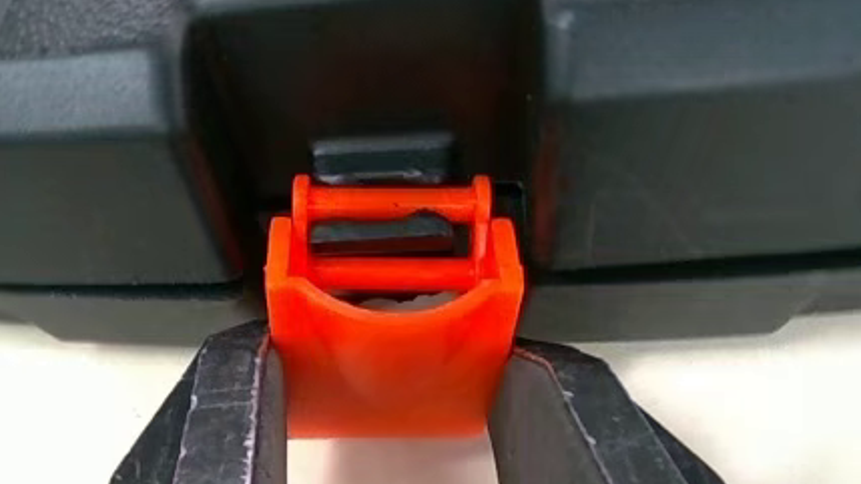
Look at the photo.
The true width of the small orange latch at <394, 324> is 0.027 m.
